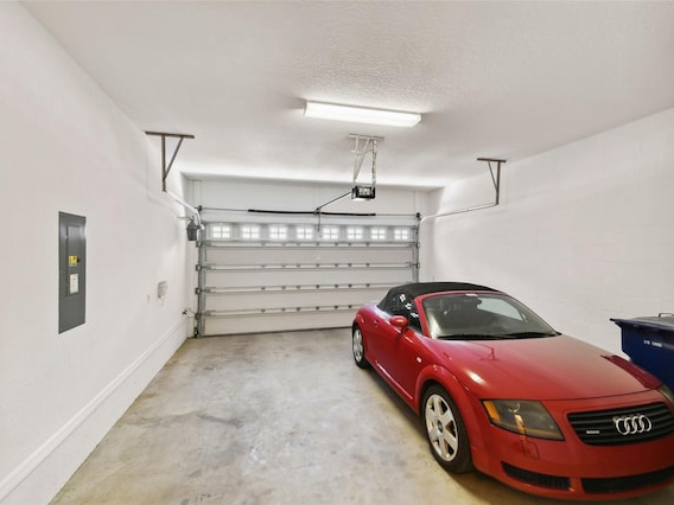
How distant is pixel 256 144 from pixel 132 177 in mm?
1425

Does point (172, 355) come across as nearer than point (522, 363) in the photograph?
No

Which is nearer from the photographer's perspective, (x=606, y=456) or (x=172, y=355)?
(x=606, y=456)

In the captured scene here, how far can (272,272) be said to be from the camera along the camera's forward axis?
6506mm

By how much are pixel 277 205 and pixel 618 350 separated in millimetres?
5529

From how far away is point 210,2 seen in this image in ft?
5.82

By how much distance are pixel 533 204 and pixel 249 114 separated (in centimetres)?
388

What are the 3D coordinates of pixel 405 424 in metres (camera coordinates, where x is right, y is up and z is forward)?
(0.61, -1.55, 2.94)

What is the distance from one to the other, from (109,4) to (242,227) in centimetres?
468

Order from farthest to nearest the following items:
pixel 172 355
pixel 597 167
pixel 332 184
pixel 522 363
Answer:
pixel 332 184 → pixel 172 355 → pixel 597 167 → pixel 522 363

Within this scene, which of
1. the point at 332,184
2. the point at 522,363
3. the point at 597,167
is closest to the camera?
the point at 522,363

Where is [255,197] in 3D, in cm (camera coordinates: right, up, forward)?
(-158, 107, 638)

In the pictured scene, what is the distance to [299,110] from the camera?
3.08 meters

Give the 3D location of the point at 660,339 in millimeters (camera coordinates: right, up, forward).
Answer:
(2495, -674, 2509)

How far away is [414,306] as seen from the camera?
10.5ft

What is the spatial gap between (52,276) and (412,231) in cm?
627

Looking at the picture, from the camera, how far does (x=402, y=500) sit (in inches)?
81.6

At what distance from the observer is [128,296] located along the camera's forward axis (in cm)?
329

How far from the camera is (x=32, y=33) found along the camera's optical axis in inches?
75.3

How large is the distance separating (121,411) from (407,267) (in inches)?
220

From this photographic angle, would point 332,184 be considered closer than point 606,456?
No

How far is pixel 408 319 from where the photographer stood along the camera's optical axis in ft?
10.5

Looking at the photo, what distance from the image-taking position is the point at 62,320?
219cm
